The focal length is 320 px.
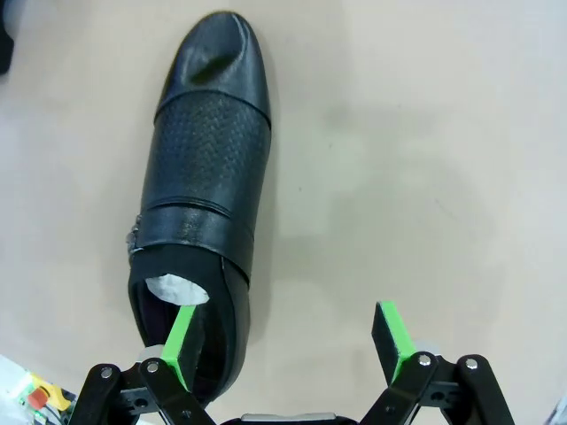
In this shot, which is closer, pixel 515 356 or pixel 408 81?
pixel 408 81

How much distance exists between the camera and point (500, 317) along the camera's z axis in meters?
0.244

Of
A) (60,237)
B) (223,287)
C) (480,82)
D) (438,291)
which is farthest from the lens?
(60,237)

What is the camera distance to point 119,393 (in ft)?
0.273

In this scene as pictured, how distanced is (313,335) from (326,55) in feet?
0.735

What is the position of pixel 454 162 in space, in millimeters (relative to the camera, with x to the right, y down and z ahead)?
(131, -43, 221)

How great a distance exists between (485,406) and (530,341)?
0.279 m

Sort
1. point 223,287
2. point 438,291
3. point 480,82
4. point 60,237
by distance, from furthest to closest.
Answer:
point 60,237
point 438,291
point 480,82
point 223,287

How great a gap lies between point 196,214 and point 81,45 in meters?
0.220

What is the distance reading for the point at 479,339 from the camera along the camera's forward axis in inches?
9.88

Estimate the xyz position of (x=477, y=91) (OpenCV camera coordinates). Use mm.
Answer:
(151, -100, 206)

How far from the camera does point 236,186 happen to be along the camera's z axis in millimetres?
179

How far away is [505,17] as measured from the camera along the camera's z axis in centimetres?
18.6

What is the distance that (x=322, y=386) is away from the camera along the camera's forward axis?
0.275 metres

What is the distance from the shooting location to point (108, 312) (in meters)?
0.280

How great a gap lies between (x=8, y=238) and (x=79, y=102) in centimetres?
19.3

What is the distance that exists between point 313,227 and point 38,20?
1.174 ft

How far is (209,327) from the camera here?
172mm

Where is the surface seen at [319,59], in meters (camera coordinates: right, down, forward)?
(0.026, -0.116, 0.214)

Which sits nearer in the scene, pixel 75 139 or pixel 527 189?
pixel 527 189

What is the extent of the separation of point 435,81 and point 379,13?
0.067 m

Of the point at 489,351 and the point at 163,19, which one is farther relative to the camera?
the point at 489,351

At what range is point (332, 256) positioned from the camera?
24.5cm
